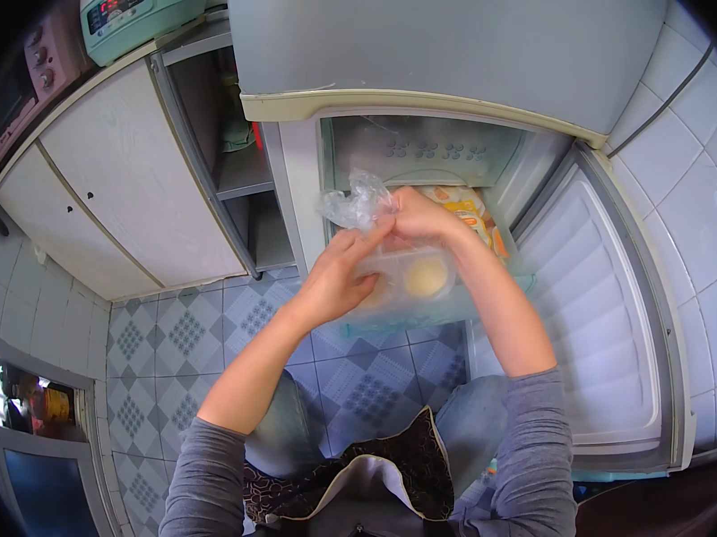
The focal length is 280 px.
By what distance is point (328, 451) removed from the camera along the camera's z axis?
0.65 meters

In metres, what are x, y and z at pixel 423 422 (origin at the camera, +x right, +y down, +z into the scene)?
(0.126, 0.298, 0.463)

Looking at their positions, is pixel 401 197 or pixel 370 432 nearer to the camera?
pixel 401 197

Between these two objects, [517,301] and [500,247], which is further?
[500,247]

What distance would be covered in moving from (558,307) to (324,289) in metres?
0.38

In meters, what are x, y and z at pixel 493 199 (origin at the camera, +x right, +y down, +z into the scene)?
(0.295, -0.155, 0.540)

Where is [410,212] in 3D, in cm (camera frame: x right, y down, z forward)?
(6.0, -6.6, 31.5)

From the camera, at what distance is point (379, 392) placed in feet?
2.45

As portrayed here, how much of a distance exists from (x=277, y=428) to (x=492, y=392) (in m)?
0.37

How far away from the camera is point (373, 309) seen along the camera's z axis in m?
0.38

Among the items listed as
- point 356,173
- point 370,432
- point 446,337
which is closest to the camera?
point 356,173

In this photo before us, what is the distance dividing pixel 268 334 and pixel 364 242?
0.520 ft

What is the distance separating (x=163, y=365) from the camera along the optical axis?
0.72 m

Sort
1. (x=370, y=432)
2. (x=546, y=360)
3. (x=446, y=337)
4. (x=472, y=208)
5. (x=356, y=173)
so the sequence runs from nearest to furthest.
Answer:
(x=546, y=360), (x=356, y=173), (x=472, y=208), (x=370, y=432), (x=446, y=337)

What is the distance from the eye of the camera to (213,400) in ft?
0.92

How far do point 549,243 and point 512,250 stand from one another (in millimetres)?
104

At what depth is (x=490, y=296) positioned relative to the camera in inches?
11.08

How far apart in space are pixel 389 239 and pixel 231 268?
2.090 feet

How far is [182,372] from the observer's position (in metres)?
0.72

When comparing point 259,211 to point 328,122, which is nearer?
point 328,122

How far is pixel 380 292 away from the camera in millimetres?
371

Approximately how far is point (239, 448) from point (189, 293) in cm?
74.6

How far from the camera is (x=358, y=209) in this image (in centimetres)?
34.2
